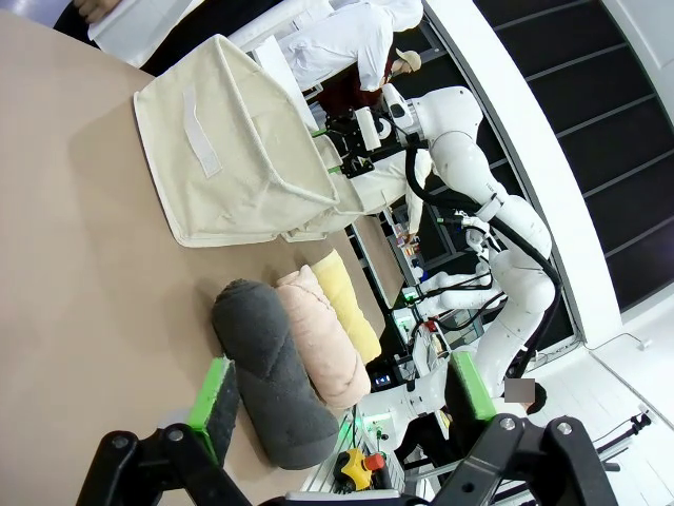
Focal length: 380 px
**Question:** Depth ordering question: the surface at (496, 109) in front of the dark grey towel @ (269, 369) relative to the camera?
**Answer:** No.

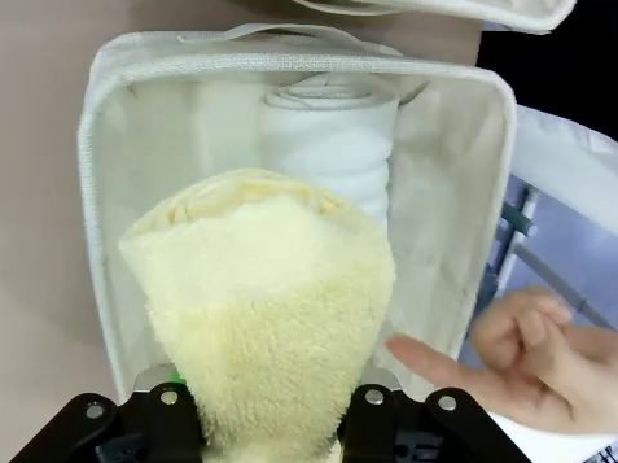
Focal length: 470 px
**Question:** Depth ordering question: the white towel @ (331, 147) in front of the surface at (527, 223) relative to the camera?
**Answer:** Yes.

